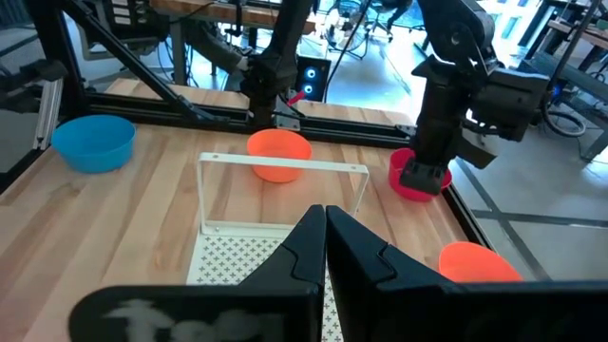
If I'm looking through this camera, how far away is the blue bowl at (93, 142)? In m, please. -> 0.537 meters
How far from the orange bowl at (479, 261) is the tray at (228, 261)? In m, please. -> 0.357 meters
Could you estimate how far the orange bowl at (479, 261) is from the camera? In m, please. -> 0.444 meters
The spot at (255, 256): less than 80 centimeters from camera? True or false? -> true
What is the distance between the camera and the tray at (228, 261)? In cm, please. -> 41.4 centimeters
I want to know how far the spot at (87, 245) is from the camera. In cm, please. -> 39.9 centimeters
